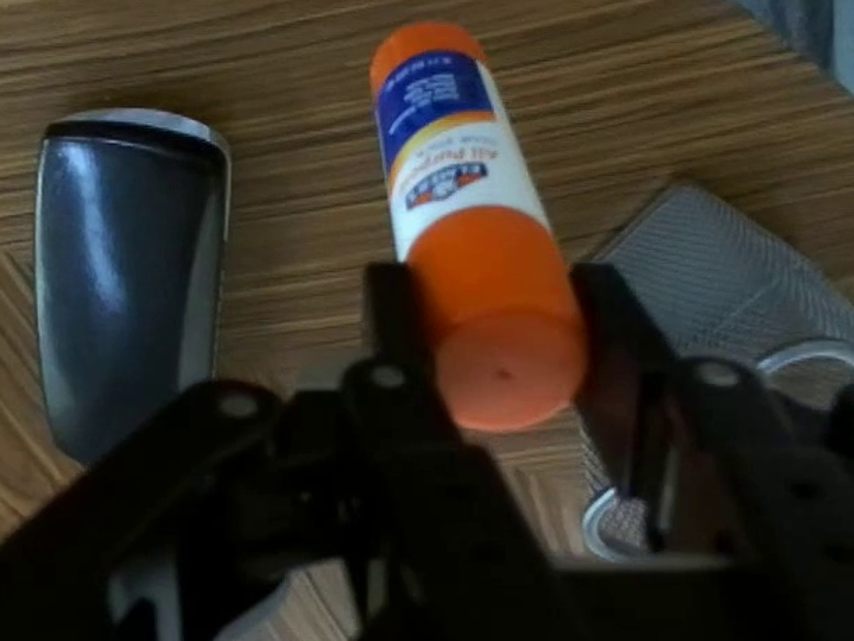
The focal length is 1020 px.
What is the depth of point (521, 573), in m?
0.09
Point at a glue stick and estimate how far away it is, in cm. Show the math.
Location: (477, 249)
Edge pixels: (395, 249), (540, 203)
Apparent size = √((540 - 395)² + (249 - 203)²) = 152 px
Real size ≈ 2.6 cm
Distance = focal length · real size / apparent size = 1020 · 2.6 / 152 = 17.4 cm
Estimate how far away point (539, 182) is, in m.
0.36
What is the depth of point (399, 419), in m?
0.12
